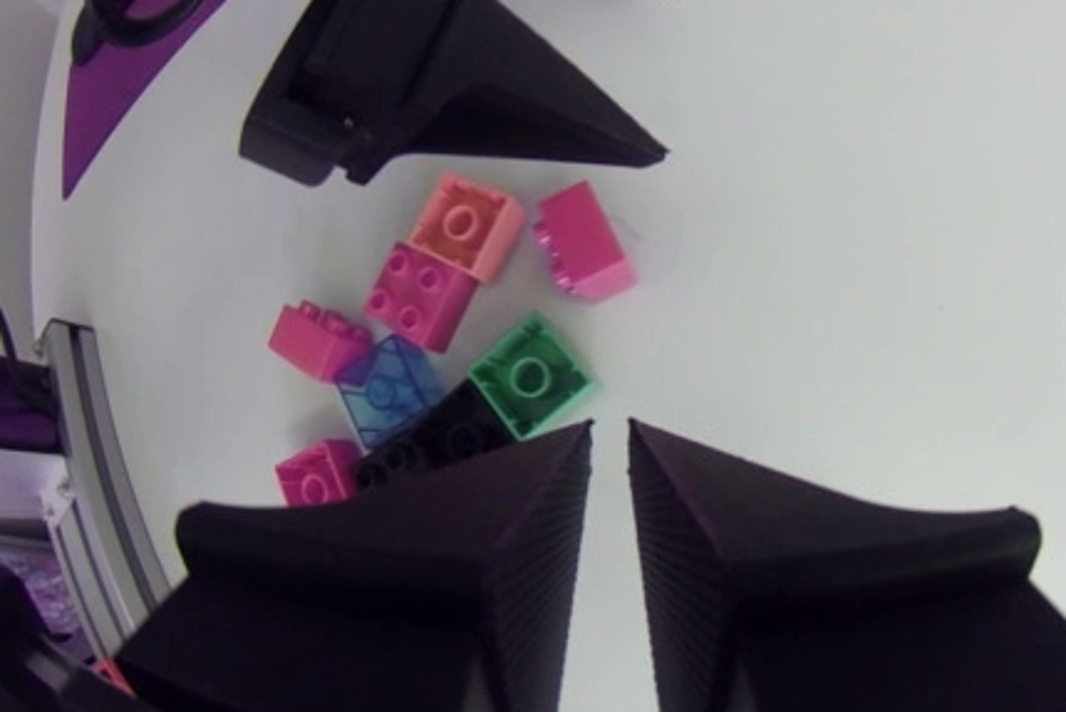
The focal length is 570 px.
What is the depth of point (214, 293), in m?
0.239
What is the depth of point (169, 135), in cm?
28.0
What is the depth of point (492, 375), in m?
0.188
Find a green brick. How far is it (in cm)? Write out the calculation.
Pixel: (531, 378)
Edges: (494, 406), (566, 349)
Size in the image = √((566 − 494)² + (406 − 349)²) = 92 px
Actual size ≈ 3.1 cm
Distance from the camera = focal length × actual size / size in the image = 570 × 3.1 / 92 = 19.2 cm
